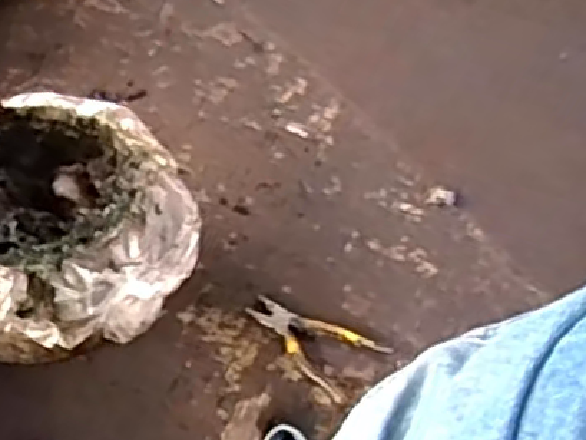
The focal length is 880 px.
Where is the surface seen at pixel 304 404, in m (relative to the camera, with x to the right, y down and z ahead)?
(0.014, 0.222, 1.060)

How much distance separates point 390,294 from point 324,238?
0.425ft

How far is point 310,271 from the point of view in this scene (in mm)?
1224

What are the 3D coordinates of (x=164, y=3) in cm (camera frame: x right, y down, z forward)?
(-24.5, -40.3, 169.4)

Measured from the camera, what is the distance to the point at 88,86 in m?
1.483

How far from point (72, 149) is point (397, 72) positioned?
2.141 feet

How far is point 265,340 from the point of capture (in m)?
1.119

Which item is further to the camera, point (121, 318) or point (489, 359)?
point (121, 318)

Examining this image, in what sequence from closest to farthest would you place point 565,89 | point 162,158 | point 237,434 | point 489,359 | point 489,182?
1. point 489,359
2. point 237,434
3. point 162,158
4. point 489,182
5. point 565,89

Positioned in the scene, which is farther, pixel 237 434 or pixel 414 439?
pixel 237 434

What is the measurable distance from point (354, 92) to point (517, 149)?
27.5 cm

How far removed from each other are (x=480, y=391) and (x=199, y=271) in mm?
867

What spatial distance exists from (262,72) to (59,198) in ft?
1.822

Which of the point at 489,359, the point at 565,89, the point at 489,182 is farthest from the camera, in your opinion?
the point at 565,89

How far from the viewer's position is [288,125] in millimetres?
1450

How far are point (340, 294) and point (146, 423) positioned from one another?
1.086 ft

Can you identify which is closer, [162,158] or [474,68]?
[162,158]

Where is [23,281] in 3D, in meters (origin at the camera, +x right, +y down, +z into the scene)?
(-0.290, 0.065, 0.923)

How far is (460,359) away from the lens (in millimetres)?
361

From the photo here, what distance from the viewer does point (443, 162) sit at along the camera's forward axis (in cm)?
139.3

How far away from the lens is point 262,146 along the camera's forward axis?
1.415m

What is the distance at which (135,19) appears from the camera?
5.391 feet

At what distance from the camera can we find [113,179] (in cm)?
109.2
